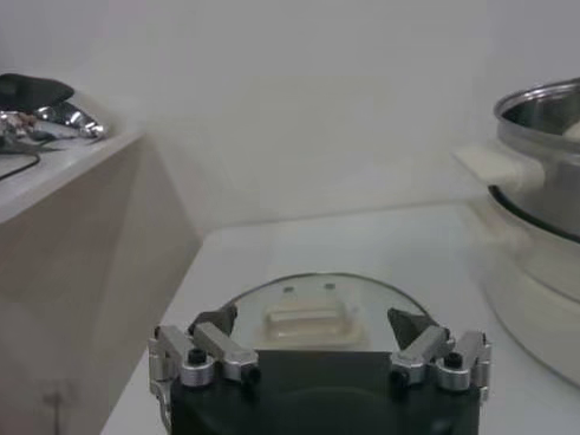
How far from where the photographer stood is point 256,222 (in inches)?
28.31

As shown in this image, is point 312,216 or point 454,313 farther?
point 312,216

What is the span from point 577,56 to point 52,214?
92.3cm

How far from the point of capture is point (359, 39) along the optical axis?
1.877ft

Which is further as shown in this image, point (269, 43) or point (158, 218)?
point (158, 218)

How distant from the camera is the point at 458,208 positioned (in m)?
0.640

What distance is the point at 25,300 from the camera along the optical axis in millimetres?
852

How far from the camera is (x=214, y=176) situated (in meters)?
0.690

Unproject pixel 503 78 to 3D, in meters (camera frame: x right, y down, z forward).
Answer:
(0.324, -0.210, 0.577)

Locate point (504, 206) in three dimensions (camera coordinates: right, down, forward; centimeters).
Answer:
(18.9, -1.0, 33.6)

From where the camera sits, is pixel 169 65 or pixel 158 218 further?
pixel 158 218

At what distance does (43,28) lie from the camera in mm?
604

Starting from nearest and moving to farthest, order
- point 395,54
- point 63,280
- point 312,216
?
point 395,54, point 312,216, point 63,280

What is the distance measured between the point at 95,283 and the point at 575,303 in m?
0.818

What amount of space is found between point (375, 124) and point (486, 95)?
173 mm

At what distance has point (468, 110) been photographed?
0.602m

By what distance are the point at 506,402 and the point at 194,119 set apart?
56.9cm

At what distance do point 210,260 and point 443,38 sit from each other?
486 millimetres

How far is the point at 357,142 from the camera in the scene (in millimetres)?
640

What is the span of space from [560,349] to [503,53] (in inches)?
17.10

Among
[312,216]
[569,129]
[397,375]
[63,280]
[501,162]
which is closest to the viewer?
[397,375]

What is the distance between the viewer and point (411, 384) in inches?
5.74

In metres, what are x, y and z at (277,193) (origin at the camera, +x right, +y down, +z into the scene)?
(-0.023, -0.043, 0.693)
